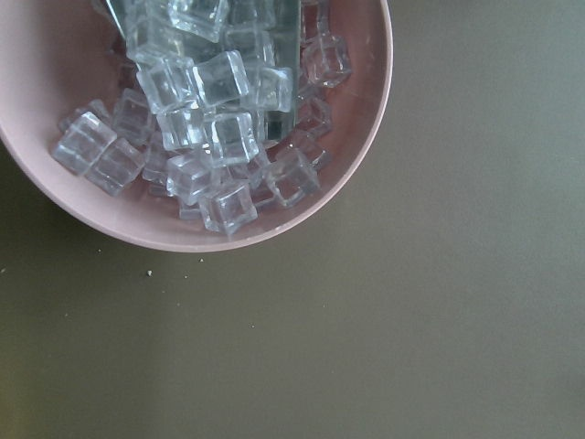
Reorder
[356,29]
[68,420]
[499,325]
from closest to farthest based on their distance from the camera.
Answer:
1. [356,29]
2. [68,420]
3. [499,325]

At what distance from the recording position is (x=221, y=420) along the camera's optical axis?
0.316m

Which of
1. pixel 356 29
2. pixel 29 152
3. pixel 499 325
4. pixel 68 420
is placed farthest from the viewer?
pixel 499 325

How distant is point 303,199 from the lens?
0.234 metres

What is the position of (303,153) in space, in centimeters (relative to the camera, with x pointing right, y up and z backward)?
(0.6, 3.8, -24.9)

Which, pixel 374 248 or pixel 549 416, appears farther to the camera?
pixel 549 416

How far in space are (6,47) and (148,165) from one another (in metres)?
0.088

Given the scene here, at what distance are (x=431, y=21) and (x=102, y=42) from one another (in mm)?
234

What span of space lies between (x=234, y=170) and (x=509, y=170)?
0.225 metres

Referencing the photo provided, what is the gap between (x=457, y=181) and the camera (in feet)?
1.074

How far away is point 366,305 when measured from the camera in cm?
32.4

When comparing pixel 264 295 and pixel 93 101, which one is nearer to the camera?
pixel 93 101

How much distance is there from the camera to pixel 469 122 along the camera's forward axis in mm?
326

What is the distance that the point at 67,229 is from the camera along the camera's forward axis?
0.297 meters

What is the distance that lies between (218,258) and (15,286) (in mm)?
142

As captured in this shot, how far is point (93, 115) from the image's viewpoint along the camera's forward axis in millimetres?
233

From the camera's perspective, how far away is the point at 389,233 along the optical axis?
0.323 m

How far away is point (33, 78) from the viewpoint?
227 mm

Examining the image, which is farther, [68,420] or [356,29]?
[68,420]

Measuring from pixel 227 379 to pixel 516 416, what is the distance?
23.7 cm

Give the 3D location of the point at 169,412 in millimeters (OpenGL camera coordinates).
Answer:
(-92, -143, -311)

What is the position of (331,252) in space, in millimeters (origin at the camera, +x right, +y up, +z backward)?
(28, -26, -319)

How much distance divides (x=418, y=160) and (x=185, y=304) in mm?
205
